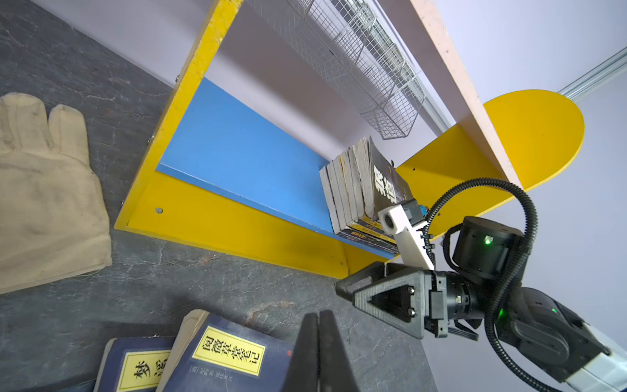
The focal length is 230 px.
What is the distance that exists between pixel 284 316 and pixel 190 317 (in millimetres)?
189

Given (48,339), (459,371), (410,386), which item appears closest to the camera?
(48,339)

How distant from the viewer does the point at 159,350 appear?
24.8cm

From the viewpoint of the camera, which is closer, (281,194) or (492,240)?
(492,240)

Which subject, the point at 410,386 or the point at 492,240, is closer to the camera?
the point at 492,240

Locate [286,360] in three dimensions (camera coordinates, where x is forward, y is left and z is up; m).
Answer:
(0.320, 0.038, -0.212)

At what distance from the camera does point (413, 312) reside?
24.9 cm

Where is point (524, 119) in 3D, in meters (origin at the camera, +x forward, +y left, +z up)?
(0.435, -0.401, 0.136)

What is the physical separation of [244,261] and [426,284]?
0.302 m

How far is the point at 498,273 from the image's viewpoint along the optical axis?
0.899 ft

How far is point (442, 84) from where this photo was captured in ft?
0.945

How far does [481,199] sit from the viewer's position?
44.5cm

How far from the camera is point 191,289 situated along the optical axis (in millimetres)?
337

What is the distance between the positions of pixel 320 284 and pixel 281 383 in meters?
0.240

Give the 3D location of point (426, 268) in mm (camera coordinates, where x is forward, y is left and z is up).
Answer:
(286, -140, -84)

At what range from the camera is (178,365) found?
0.767 ft

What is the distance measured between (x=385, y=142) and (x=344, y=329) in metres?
0.550

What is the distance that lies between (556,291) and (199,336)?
0.831 metres

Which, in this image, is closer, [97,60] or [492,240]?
[492,240]

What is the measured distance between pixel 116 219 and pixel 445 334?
432 mm

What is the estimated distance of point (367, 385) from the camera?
47.3cm

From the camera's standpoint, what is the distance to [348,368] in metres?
0.064

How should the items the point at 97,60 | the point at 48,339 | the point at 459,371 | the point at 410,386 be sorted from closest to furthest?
the point at 48,339 → the point at 97,60 → the point at 410,386 → the point at 459,371
